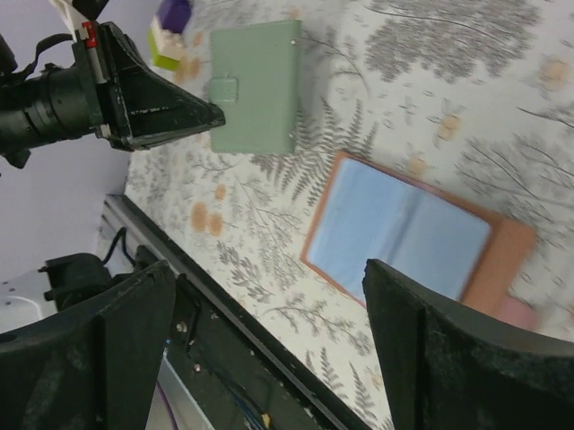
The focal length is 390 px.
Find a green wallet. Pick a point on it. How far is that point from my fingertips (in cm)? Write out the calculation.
Where the fingertips would meet: at (268, 267), depth: about 14.9 cm
Green wallet: at (255, 49), depth: about 31.6 cm
Forward = object depth - fingertip depth = 31.6 - 14.9 = 16.7 cm
Right of the fingertips: about -1.2 cm
Down from the fingertips: about -15.7 cm
Distance = sqrt(forward^2 + right^2 + down^2) = sqrt(16.7^2 + (-1.2)^2 + (-15.7)^2) = 23.0 cm
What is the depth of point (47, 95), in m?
0.31
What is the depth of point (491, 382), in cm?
6.4
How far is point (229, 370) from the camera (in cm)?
43.4
